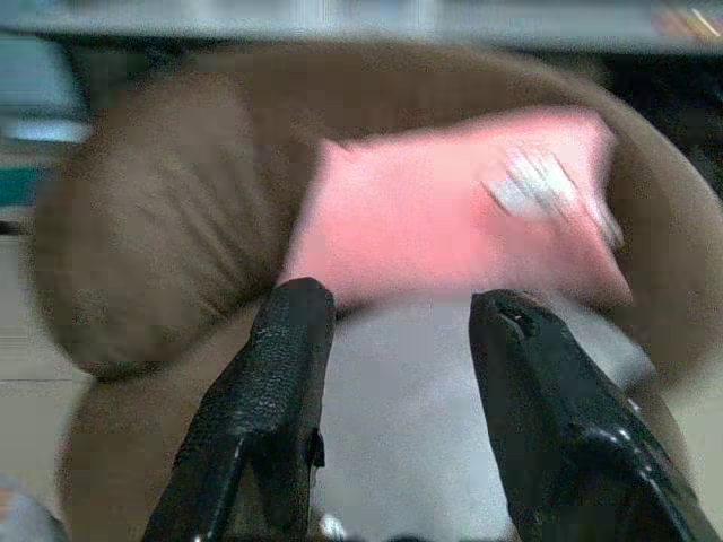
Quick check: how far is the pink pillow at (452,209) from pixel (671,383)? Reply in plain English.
Around 33.6 centimetres, point to point.
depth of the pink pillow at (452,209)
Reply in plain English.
Around 52.3 centimetres.
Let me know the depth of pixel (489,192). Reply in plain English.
50.6 centimetres, roughly.
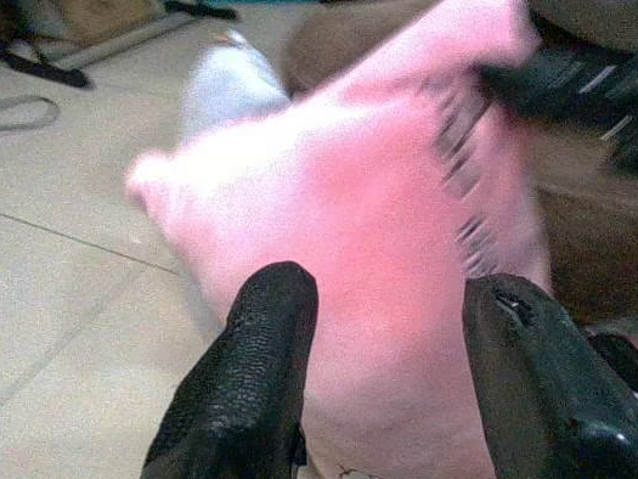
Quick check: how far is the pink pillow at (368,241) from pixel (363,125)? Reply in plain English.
Around 6.6 centimetres, point to point.
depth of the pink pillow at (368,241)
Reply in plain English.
Around 29.0 centimetres.
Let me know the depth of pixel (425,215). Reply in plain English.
27.5 centimetres, roughly.
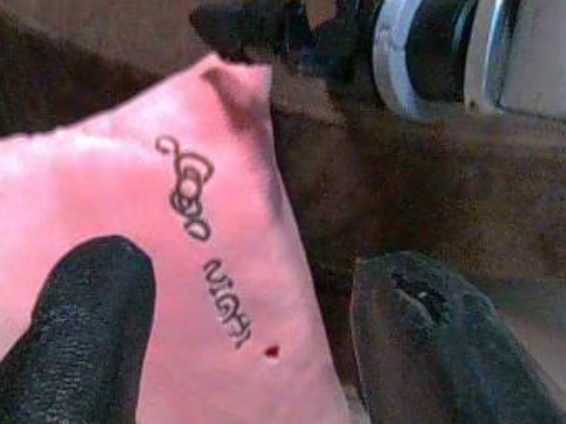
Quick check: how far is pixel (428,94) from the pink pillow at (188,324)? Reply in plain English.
Around 18.7 centimetres, point to point.
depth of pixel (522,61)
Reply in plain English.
Around 25.0 centimetres.
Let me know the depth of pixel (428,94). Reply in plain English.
28.8 centimetres, roughly.
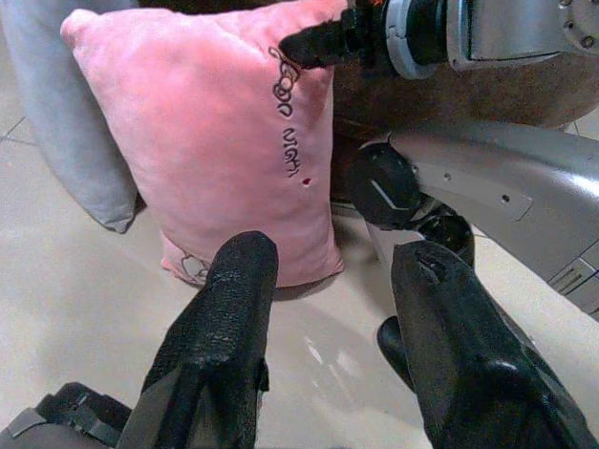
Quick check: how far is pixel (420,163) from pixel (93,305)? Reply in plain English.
Around 49.6 centimetres, point to point.
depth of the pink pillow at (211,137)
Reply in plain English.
Around 38.7 centimetres.
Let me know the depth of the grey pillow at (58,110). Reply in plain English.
48.7 centimetres, roughly.
